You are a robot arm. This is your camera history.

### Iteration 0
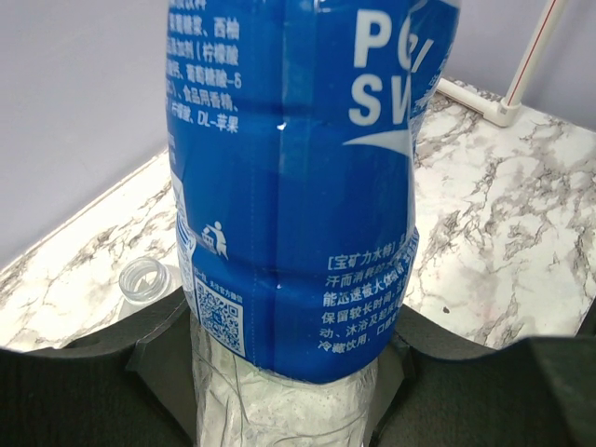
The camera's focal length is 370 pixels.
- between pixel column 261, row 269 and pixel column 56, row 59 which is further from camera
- Pixel column 56, row 59.
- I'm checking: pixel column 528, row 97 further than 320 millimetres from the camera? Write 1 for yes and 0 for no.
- 1
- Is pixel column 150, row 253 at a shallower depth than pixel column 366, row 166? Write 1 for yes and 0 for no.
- 0
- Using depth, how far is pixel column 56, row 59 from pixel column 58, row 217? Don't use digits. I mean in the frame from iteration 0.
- Two hundred sixty-two millimetres.

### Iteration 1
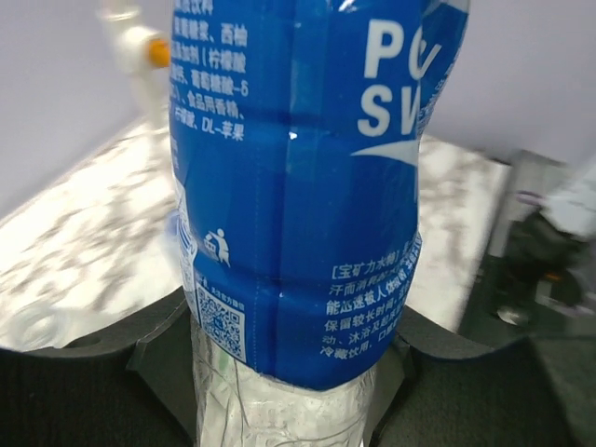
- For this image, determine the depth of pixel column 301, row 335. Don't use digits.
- Seventy-one millimetres.
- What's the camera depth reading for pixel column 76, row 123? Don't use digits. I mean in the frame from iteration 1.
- Six hundred sixty-three millimetres.
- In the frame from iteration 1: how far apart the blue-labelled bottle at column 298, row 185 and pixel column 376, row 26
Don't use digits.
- Twenty-six millimetres.
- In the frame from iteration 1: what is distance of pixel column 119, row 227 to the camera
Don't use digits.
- Six hundred eight millimetres.
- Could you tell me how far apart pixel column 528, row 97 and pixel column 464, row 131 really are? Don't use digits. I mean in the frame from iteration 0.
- One hundred ninety-two millimetres.
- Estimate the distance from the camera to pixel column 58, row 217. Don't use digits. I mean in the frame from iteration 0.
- Six hundred twenty-seven millimetres.
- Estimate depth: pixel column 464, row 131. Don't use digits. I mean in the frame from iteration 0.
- Six hundred sixty-eight millimetres.
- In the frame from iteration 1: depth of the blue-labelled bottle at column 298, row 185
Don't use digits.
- Fifty-nine millimetres.
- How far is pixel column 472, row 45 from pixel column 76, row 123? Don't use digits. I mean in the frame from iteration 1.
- Seven hundred forty-two millimetres.
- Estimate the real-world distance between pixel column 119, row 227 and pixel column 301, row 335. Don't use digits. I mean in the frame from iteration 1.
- Six hundred seventeen millimetres.
